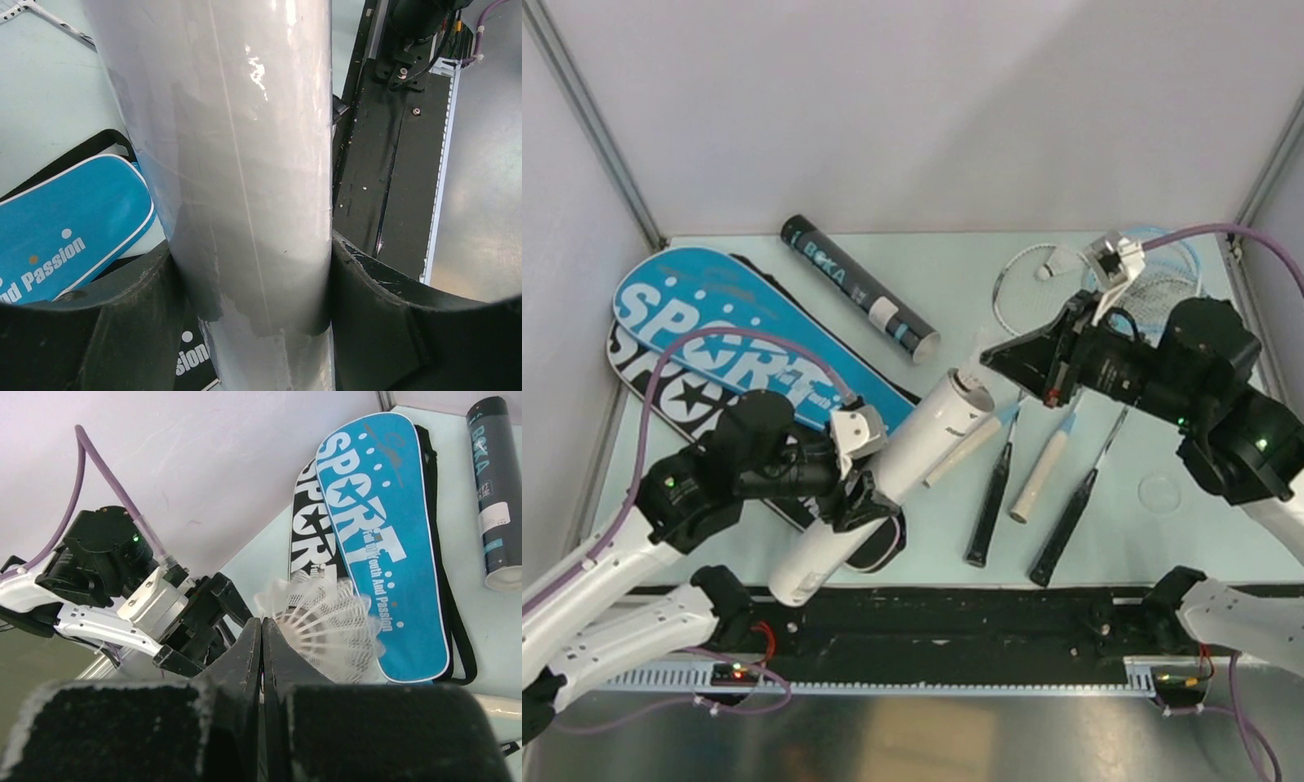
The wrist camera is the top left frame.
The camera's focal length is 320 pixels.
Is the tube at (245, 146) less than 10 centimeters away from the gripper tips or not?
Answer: yes
